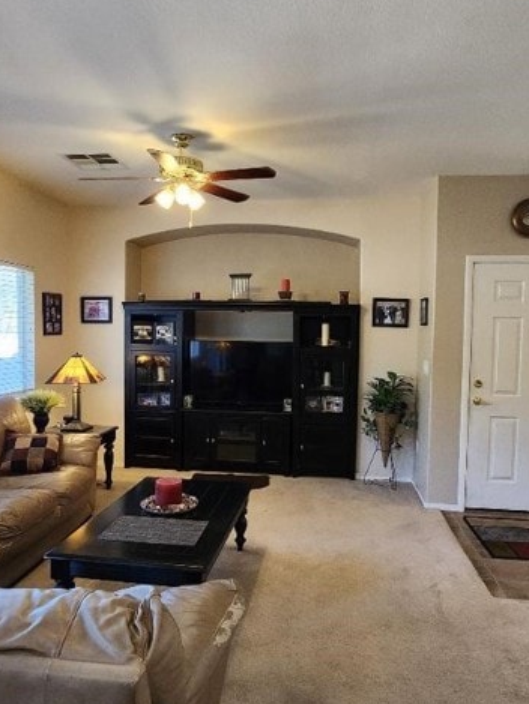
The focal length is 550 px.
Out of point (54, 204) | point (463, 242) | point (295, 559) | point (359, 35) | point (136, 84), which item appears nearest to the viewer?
point (359, 35)

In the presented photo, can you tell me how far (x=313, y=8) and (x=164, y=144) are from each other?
72.1 inches

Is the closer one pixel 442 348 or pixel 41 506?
pixel 41 506

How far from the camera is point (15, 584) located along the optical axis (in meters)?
3.03

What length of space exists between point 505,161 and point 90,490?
392 cm

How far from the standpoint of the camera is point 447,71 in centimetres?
271

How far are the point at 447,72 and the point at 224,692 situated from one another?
9.81 ft

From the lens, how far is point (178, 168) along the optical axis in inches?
131

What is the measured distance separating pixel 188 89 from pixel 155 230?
2.90 m

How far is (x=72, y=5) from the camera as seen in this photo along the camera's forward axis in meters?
2.15

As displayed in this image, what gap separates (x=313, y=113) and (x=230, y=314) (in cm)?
298

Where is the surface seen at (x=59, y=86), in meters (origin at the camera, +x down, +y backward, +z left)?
(-1.38, -2.86, 1.07)

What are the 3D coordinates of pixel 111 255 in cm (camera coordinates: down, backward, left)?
(-102, -580, 162)

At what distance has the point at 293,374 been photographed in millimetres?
5589

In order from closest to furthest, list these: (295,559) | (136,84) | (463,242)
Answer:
1. (136,84)
2. (295,559)
3. (463,242)

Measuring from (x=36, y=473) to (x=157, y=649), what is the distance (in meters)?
2.89

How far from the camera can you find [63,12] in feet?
7.20

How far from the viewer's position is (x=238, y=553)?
11.9 ft

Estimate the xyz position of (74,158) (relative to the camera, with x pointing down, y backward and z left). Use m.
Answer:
(-1.46, -4.13, 1.44)

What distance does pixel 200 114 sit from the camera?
328cm

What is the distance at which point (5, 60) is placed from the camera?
2590 millimetres

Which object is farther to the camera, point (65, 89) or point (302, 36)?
point (65, 89)

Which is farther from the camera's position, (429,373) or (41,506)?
(429,373)
